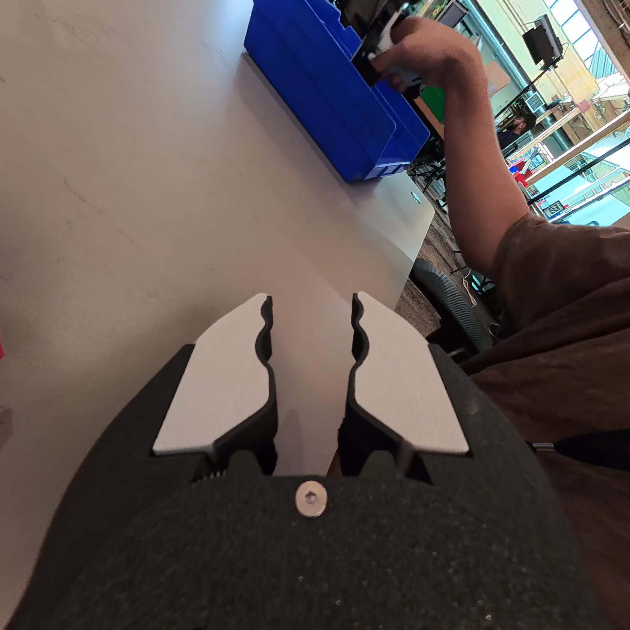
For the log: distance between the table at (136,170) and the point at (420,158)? roughly 91.7 in
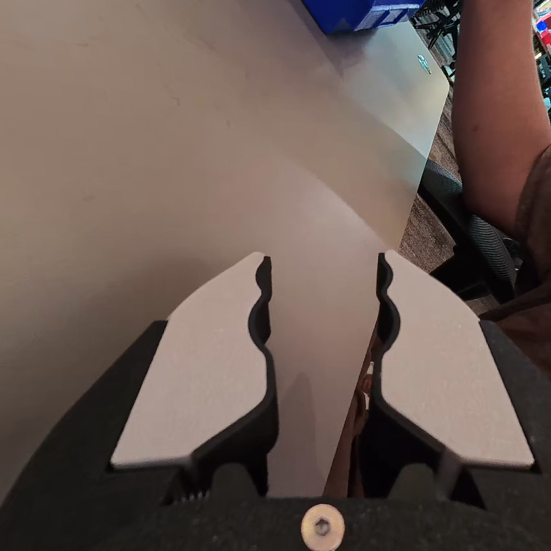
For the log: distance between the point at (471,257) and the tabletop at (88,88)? roughly 16.1 in
